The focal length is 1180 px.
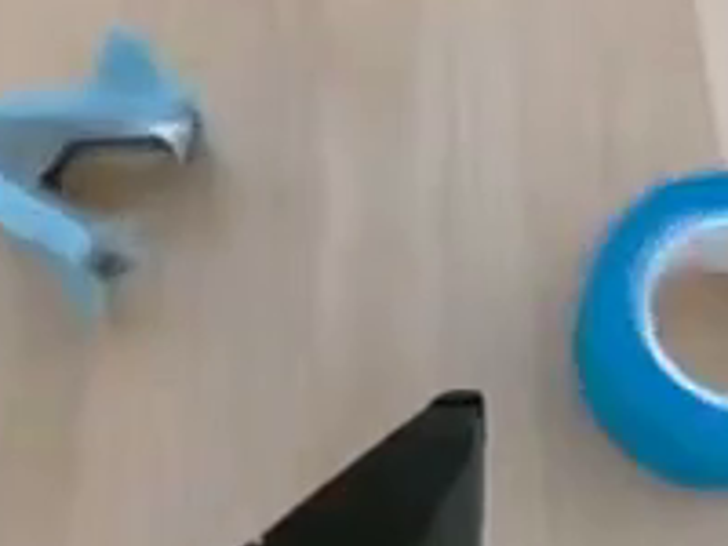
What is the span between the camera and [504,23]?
0.945 feet

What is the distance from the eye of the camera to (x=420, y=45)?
0.935 feet

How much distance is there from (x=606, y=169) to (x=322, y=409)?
0.282 feet

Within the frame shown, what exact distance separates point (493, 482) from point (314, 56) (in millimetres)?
111

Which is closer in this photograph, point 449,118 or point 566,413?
point 566,413

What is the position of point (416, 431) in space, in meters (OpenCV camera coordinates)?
(0.005, 0.013, 0.097)

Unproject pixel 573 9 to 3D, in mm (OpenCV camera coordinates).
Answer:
(53, -66, 289)

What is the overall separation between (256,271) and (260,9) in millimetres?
70

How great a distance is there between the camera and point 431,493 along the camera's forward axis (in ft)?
0.27

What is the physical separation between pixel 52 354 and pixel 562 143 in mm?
121

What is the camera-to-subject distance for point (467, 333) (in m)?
0.25

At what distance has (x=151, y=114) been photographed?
24.8cm

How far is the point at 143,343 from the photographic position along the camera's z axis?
0.26 m

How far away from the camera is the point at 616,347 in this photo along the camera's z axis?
228 millimetres

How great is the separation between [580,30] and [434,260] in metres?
0.07

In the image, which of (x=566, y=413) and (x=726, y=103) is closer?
(x=566, y=413)

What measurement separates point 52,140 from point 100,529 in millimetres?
80

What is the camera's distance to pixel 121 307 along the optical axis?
10.17 inches

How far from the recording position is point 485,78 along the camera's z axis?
0.28 m

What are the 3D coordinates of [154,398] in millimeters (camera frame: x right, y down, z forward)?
(-42, 25, 250)
